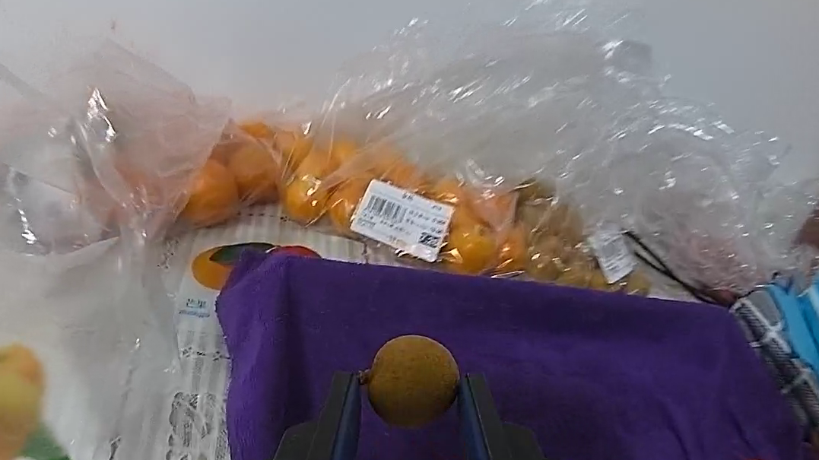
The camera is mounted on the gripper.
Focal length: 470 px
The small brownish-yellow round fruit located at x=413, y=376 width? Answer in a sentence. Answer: I'd put it at 2.5 centimeters.
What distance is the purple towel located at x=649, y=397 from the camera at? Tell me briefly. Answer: About 25.4 centimeters from the camera.
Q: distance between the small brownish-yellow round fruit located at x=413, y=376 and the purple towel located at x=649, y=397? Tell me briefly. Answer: Just about 20.7 centimeters.
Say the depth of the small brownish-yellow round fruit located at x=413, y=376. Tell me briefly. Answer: Approximately 11.8 centimeters.
